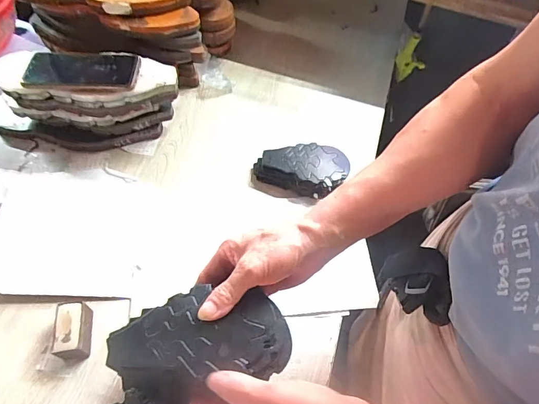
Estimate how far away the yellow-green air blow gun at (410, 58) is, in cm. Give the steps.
Endpoints: (418, 33), (397, 82)
Physical size: about 11.3 cm
Size in the image = sqrt((418 - 397)^2 + (82 - 33)^2) = 53 px
Focal length: about 380 px
Depth = focal length * physical size / size in the image = 380 * 11.3 / 53 = 81.0 cm
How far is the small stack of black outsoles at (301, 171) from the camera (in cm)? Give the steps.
Endpoints: (258, 158), (346, 177)
Physical size: about 15.7 cm
Size in the image = sqrt((346 - 258)^2 + (177 - 158)^2) = 90 px
Depth = focal length * physical size / size in the image = 380 * 15.7 / 90 = 66.3 cm
